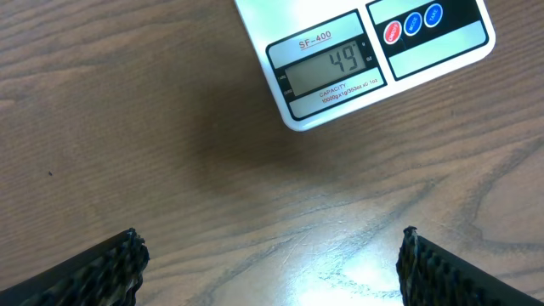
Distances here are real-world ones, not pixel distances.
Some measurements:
Question: Please give distance of point (138, 211) from point (146, 271).
Answer: 1.7 in

Question: Please give distance of point (106, 262) from point (385, 262).
Answer: 6.8 in

Question: Please give distance of point (382, 112) from point (501, 260).
Answer: 5.0 in

Question: What's the distance to point (106, 262) from the camera position?
Answer: 3.1 in

Question: How far from the camera would you say point (385, 262) is?
Answer: 7.4 in

Question: How far is point (138, 211) from where the picture was taken?
Answer: 8.0 in

Question: Depth estimate for point (382, 112), please.
Answer: 7.7 in

Question: What's the depth of point (146, 271) in this frame?
Answer: 7.8 in

